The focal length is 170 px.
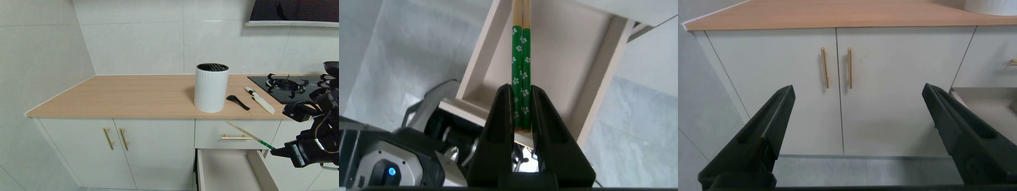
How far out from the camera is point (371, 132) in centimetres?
30.5

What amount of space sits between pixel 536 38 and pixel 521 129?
0.500 meters

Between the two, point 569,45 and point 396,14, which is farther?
point 396,14

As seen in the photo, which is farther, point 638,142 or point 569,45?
point 638,142

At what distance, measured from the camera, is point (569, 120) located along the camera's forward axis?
564 mm

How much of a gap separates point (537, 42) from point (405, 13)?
3.056 ft

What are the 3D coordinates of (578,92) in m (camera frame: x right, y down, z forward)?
(0.234, -0.011, 0.567)

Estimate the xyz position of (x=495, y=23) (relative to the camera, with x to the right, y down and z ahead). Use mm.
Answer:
(-33, -209, 495)

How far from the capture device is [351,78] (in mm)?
1092

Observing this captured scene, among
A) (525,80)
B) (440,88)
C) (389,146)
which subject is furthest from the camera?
(440,88)

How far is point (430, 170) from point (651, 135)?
103.2 cm

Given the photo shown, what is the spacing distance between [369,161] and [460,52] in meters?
0.807

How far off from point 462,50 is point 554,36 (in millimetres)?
626

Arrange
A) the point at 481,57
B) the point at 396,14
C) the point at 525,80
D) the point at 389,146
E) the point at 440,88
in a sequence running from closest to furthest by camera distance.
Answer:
the point at 525,80
the point at 389,146
the point at 481,57
the point at 440,88
the point at 396,14

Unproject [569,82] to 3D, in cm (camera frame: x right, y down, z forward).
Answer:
(20.9, -4.6, 57.4)

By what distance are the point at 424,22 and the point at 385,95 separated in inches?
21.19

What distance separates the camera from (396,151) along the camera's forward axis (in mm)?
290

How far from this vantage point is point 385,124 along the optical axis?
1.151 meters

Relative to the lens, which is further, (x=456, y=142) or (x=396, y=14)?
(x=396, y=14)

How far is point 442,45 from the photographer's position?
102.7 centimetres

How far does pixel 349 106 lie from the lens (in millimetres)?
1191

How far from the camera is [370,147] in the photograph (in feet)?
0.984

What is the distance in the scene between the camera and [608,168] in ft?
2.895
